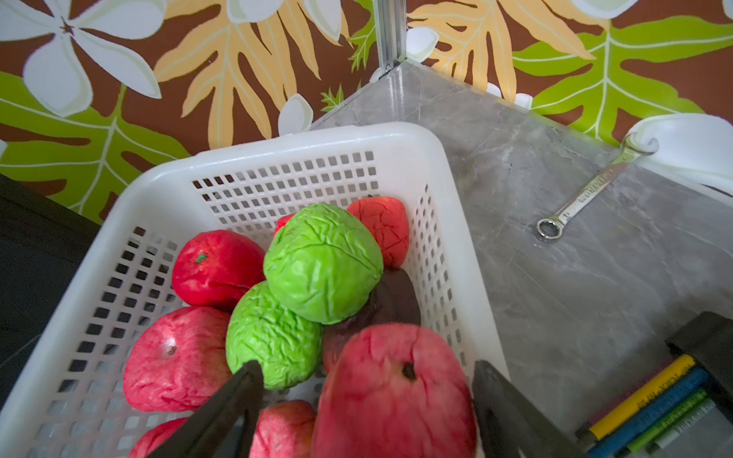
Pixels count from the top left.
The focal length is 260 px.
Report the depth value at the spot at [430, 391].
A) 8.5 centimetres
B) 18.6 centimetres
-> A)
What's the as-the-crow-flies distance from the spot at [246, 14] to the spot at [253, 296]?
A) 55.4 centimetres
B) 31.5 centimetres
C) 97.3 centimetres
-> B)
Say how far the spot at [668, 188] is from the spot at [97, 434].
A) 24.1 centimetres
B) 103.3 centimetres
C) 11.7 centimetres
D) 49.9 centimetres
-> D)
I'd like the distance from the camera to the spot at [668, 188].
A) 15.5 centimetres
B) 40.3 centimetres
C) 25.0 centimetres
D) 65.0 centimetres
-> C)
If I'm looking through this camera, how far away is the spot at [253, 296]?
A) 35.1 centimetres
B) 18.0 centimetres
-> B)
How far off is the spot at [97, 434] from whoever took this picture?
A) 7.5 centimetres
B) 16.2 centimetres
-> B)
